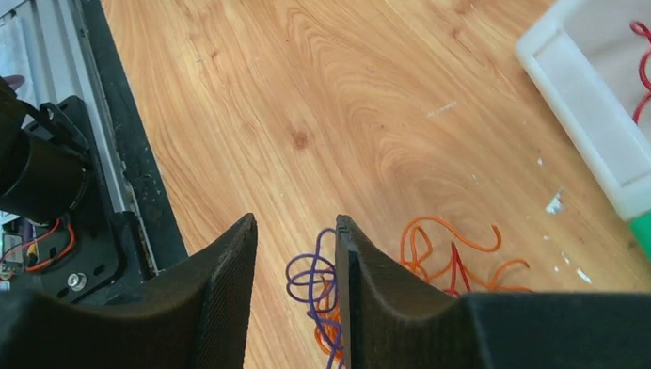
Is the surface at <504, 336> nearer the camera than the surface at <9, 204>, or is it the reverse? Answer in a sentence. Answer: The surface at <504, 336> and the surface at <9, 204> differ in depth, and the closer of them is the surface at <504, 336>.
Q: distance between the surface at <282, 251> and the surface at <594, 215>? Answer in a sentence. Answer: As the crow flies, the surface at <282, 251> to the surface at <594, 215> is 190 mm.
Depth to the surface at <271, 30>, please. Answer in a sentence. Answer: From the lens, the surface at <271, 30> is about 353 mm away.
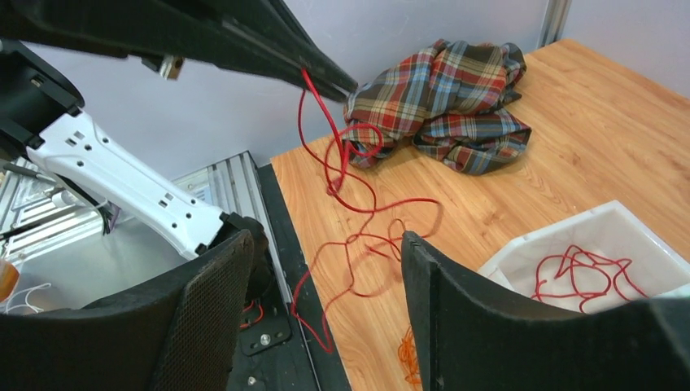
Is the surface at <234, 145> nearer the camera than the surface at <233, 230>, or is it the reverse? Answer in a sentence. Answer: The surface at <234, 145> and the surface at <233, 230> differ in depth, and the closer of them is the surface at <233, 230>.
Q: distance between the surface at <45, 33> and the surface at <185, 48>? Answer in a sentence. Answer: As the crow flies, the surface at <45, 33> to the surface at <185, 48> is 41 mm.
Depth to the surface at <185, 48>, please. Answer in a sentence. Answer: From the lens, the surface at <185, 48> is about 129 mm away.
